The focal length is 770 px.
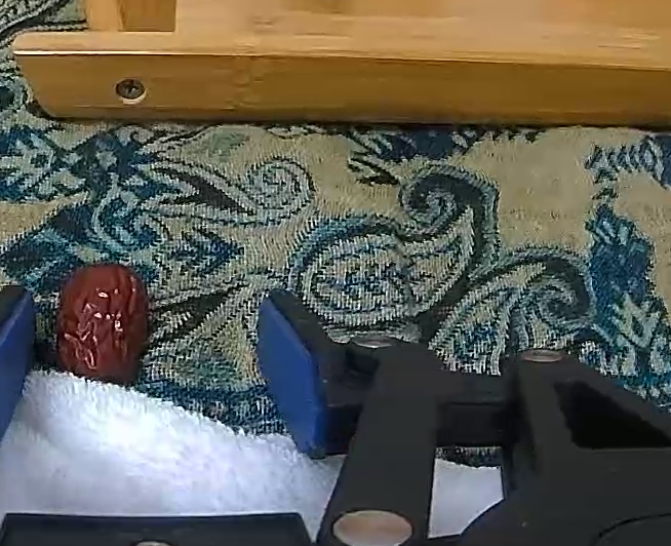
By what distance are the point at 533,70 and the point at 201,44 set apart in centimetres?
9.6

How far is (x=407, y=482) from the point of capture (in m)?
0.077

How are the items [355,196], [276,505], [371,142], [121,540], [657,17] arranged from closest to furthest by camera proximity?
[121,540], [276,505], [355,196], [371,142], [657,17]

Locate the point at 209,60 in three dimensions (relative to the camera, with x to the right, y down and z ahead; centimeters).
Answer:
(-3.3, -5.6, 19.4)

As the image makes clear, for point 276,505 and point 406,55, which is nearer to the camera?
point 276,505

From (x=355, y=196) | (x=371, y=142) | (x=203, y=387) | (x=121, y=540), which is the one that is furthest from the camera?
(x=371, y=142)

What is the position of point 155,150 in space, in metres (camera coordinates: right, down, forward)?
(-0.049, -0.033, 0.204)

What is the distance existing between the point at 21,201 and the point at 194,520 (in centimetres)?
14.3

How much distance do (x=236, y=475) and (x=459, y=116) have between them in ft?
0.440

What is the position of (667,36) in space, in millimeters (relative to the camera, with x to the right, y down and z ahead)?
(135, -84, 273)

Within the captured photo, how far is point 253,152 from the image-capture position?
206 mm

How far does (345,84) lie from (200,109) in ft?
0.134

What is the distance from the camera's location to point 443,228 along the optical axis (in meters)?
0.206

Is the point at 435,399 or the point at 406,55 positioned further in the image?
the point at 406,55

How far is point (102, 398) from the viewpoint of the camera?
0.452ft

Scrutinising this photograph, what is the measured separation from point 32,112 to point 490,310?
0.462ft

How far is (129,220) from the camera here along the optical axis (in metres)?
0.189

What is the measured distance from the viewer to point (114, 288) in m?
0.159

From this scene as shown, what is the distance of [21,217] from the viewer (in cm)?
18.3

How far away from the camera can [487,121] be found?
0.747ft

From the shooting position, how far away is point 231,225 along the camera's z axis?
19.2 centimetres

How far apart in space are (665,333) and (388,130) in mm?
101

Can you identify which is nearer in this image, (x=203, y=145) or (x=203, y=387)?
(x=203, y=387)
